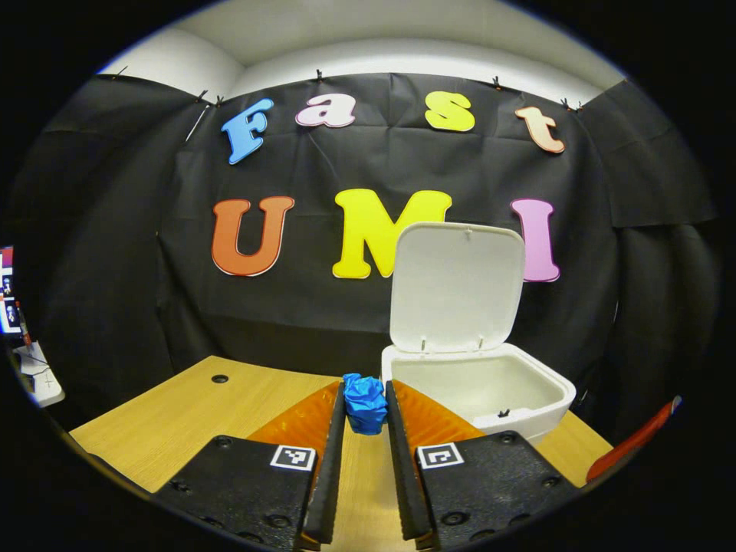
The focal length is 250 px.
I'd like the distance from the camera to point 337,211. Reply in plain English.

That's 70cm.

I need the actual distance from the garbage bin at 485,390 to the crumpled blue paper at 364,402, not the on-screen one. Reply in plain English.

Approximately 30cm.

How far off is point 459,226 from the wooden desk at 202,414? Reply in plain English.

Around 62cm, point to point.

